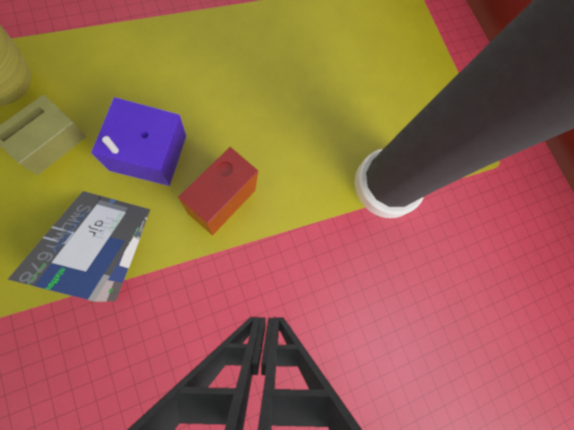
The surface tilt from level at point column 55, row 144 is 90 degrees.
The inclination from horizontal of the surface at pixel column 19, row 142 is 0 degrees.
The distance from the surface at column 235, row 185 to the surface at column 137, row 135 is 12.3 centimetres.
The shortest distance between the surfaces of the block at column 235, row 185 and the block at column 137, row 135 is 3.9 centimetres.
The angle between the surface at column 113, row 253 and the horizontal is 29 degrees.
